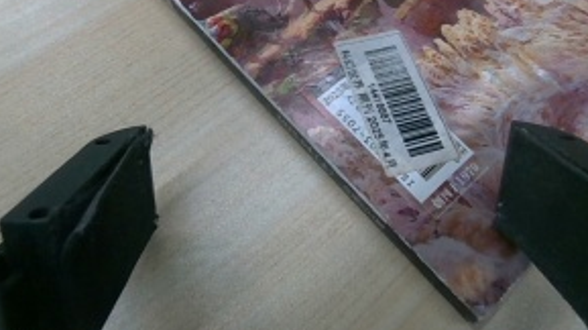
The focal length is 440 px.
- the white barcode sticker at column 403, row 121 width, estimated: 1.8 cm
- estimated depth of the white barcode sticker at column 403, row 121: 11.1 cm
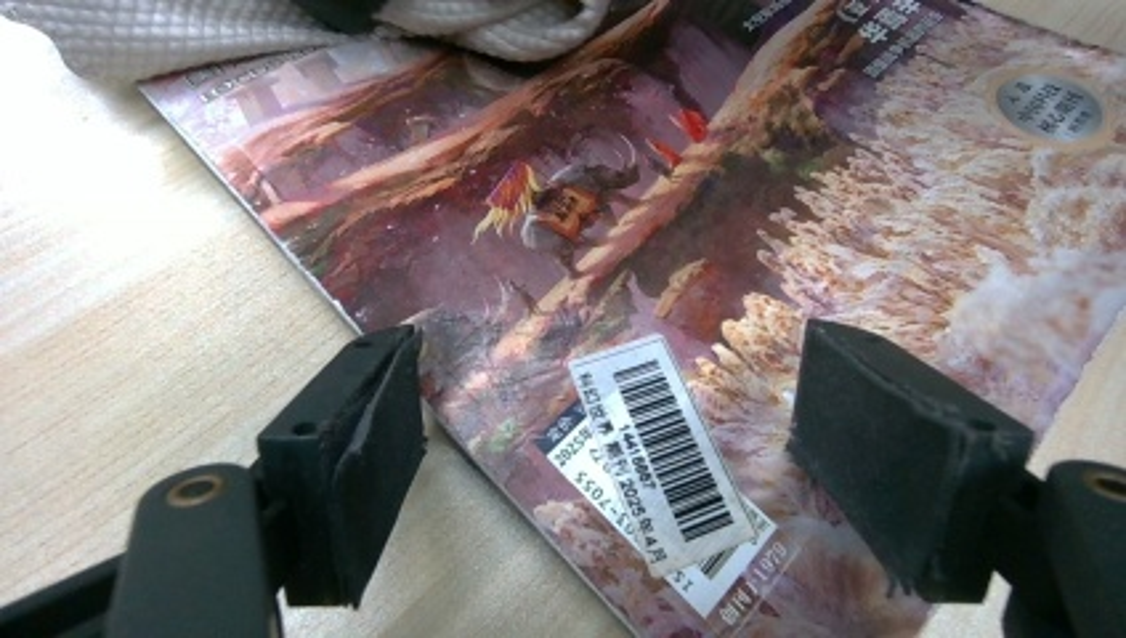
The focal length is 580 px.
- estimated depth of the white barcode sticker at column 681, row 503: 10.1 cm
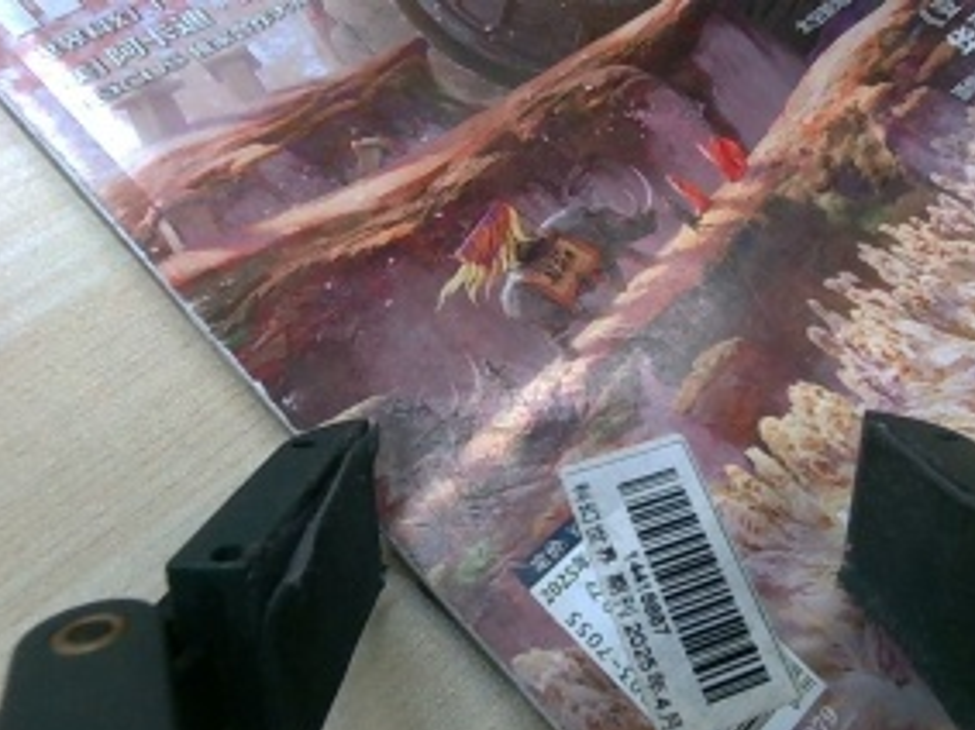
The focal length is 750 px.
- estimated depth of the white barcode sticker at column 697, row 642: 10.4 cm
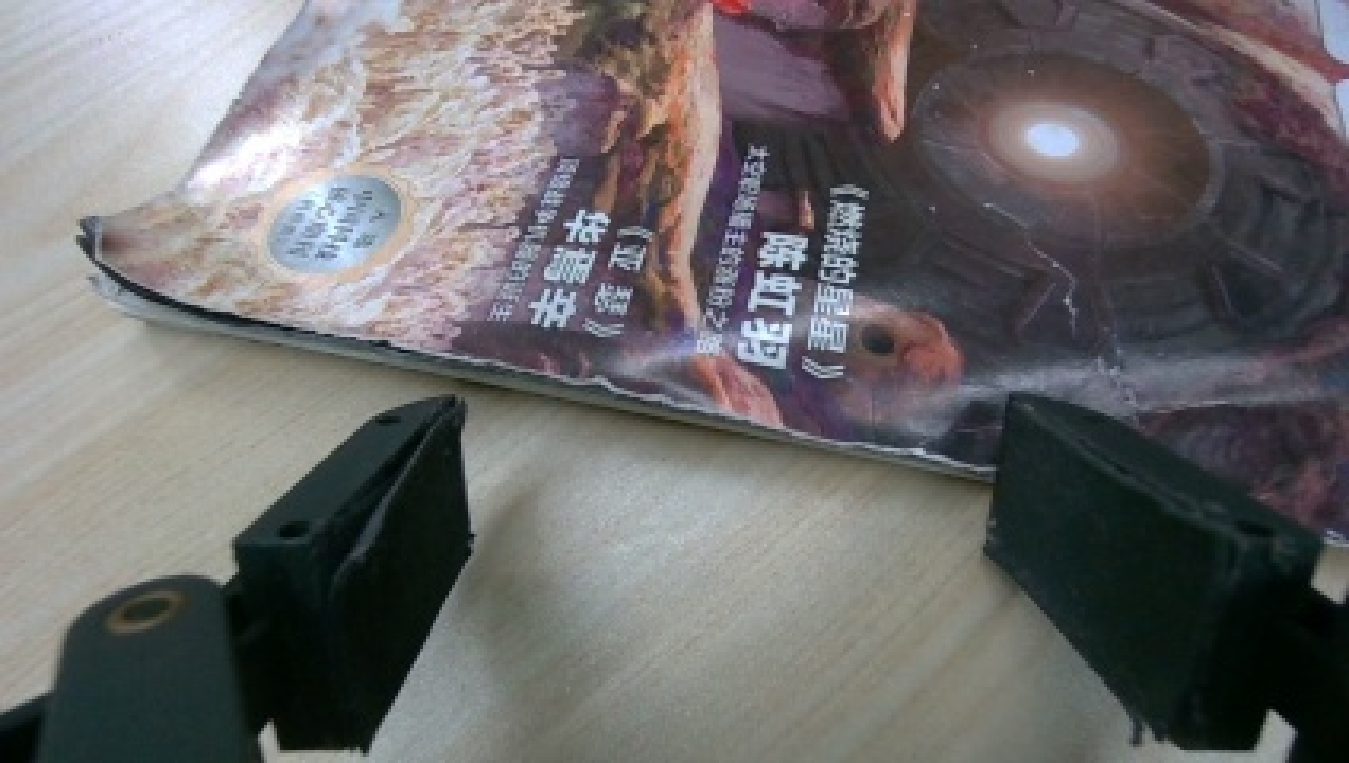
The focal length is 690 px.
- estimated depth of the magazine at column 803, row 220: 12.0 cm
